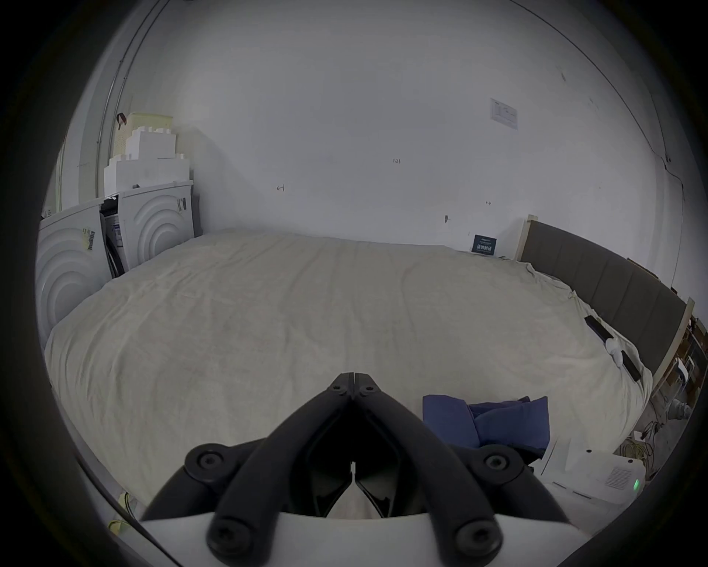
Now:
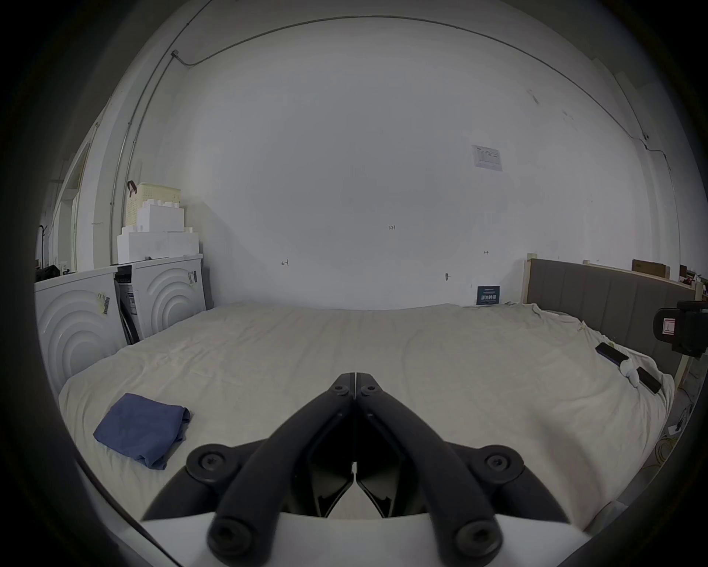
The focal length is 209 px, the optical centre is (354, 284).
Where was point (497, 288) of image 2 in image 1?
[493, 241]
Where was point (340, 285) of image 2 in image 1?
[337, 213]
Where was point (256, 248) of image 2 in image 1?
[251, 173]
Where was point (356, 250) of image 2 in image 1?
[357, 179]
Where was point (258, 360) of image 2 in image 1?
[250, 279]
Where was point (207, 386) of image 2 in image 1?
[195, 307]
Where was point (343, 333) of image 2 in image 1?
[339, 258]
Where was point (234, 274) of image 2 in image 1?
[225, 200]
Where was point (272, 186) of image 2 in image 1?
[273, 110]
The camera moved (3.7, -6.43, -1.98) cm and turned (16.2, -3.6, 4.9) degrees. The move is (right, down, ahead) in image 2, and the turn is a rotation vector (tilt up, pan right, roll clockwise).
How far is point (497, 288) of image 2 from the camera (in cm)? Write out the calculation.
Same point in image 1: (493, 241)
Lens distortion: too large to triangulate
Depth by eye: about 115.7 cm
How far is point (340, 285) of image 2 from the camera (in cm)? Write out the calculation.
Same point in image 1: (337, 213)
Lens distortion: small
With the camera's turn undone = (337, 213) rotated by (-16.2, 3.6, -4.9) degrees = (348, 276)
Parallax in y = 276 - 285 = -9 px, too small to triangulate
Depth by eye: about 122.6 cm
